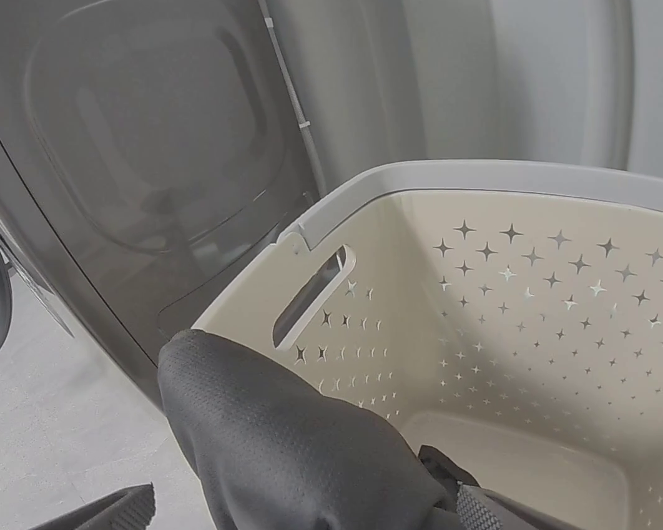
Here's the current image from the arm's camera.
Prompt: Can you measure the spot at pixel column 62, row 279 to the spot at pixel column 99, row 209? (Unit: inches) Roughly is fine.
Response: Roughly 3 inches

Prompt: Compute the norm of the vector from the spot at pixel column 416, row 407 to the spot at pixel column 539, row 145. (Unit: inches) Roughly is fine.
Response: Roughly 18 inches

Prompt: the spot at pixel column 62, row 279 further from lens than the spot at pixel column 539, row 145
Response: No

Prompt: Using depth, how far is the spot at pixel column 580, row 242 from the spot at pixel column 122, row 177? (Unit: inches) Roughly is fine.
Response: Roughly 16 inches

